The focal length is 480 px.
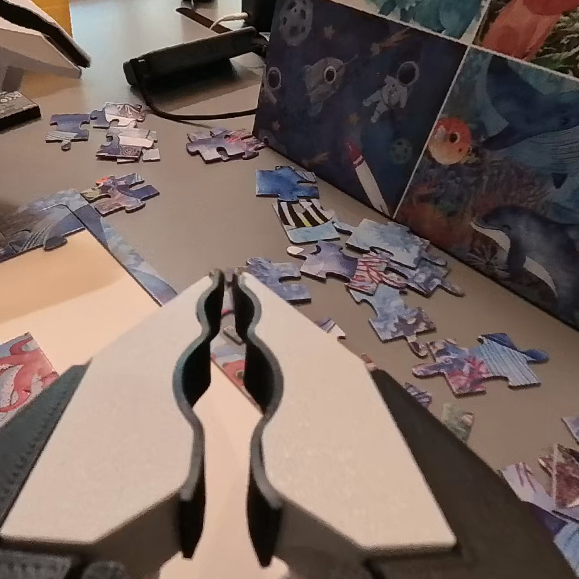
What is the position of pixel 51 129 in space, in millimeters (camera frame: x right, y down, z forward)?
(-208, -136, 398)

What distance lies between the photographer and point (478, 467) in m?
0.077

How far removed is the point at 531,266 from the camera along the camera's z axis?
0.298m

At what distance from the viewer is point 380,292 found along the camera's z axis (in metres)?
0.294

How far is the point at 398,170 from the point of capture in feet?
1.104

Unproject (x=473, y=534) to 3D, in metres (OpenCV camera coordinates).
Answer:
(0.024, 0.034, 0.067)

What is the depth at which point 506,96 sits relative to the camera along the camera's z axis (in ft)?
0.926

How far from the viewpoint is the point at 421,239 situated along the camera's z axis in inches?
13.18

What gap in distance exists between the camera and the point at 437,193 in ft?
1.062

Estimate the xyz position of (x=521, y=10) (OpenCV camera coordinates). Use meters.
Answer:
(0.112, -0.138, 0.266)

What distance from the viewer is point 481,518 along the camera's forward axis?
6.9cm

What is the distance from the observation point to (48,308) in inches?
10.05
